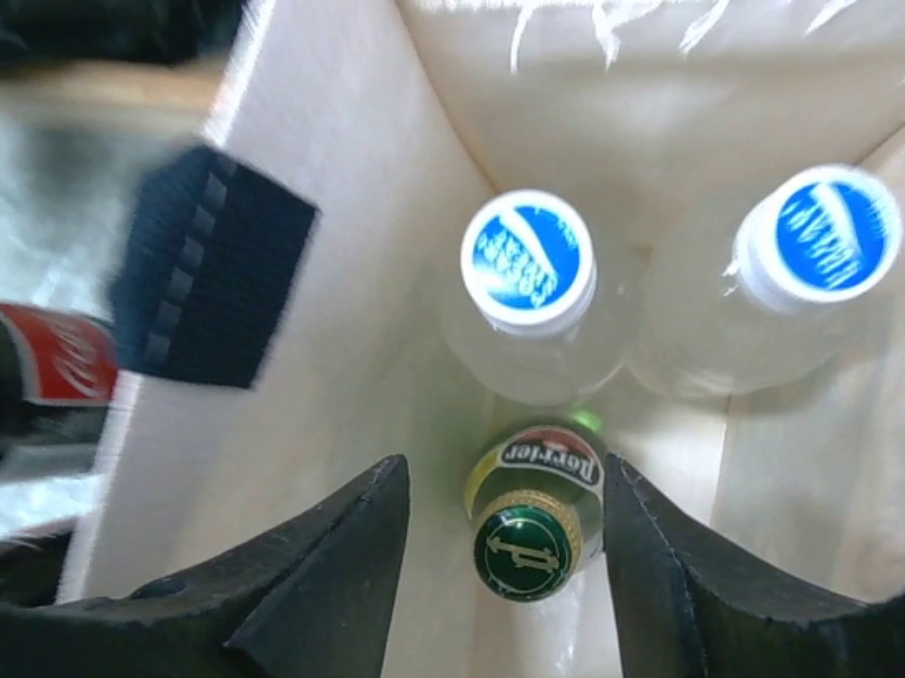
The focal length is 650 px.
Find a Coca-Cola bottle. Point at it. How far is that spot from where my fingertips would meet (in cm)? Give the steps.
Where the fingertips would meet: at (502, 474), depth ≈ 14.9 cm
Coca-Cola bottle: at (52, 367), depth ≈ 20.5 cm
Forward = object depth - fingertip depth = 20.5 - 14.9 = 5.6 cm
Right of the fingertips ≈ -14.6 cm
Down from the fingertips ≈ -2.7 cm
Total distance = √(forward² + right² + down²) = √(5.6² + (-14.6)² + (-2.7)²) = 15.9 cm
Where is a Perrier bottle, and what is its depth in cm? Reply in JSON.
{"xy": [540, 450], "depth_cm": 23.2}
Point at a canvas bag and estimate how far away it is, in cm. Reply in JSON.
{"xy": [386, 111], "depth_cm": 14.1}
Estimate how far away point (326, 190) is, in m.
0.128
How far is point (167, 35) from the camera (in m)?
0.357
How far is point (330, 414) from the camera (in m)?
0.162
